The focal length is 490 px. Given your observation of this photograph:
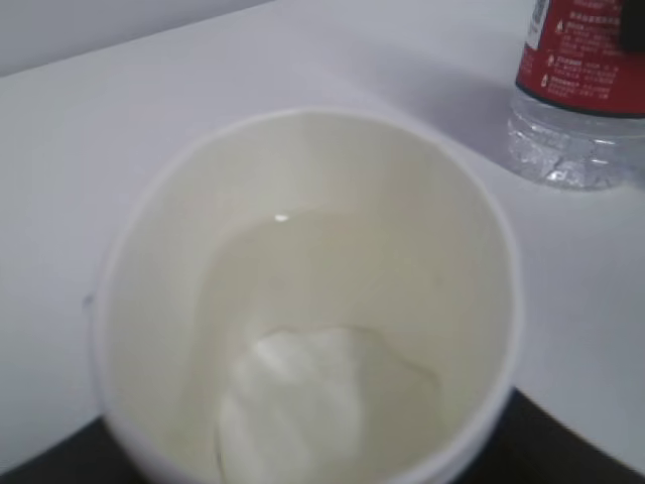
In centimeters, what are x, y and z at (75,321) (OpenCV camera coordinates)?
(-9.6, 3.7, 19.5)

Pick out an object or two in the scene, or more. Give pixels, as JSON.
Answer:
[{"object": "cup", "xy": [303, 202]}]

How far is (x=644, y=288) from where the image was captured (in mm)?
210

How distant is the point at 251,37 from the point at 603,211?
29.0 centimetres

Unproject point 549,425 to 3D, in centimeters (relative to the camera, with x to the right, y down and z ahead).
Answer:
(3.6, 3.2, 8.0)

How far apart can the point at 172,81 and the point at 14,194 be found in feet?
0.448

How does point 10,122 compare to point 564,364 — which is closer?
point 564,364

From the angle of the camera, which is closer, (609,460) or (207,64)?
(609,460)

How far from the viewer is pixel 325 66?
0.362m

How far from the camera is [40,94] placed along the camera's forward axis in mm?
336

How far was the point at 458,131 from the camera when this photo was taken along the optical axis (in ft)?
0.974

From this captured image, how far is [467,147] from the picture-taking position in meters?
0.286

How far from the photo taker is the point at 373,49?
15.00 inches

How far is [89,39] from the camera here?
15.22 inches

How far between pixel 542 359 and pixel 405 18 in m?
0.333

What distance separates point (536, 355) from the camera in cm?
18.5

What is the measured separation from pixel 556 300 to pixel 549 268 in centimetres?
1.8

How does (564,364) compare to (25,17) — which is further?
(25,17)
